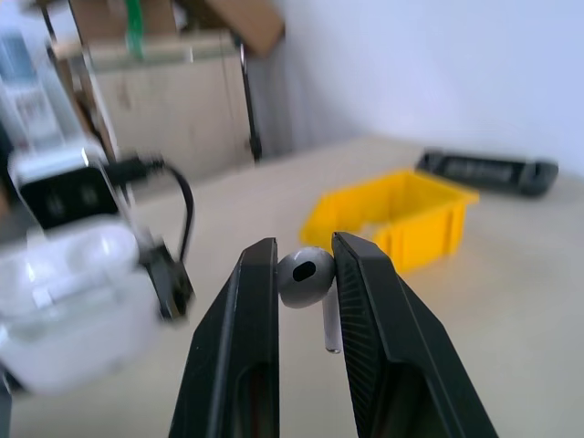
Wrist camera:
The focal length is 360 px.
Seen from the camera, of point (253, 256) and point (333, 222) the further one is point (333, 222).
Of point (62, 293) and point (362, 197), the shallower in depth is point (62, 293).
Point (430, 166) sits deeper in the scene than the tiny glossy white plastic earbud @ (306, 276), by 55cm.
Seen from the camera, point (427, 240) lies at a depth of 40cm.
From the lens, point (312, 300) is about 10cm away.
